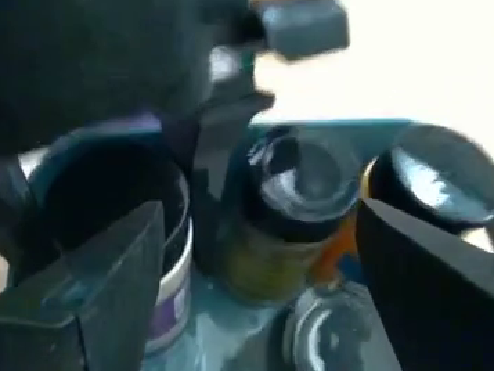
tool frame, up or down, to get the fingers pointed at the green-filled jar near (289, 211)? The gripper should go down.
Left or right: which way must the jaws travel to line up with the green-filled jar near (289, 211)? Right, that's it.
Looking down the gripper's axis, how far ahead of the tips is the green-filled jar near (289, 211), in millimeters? Approximately 45 mm.
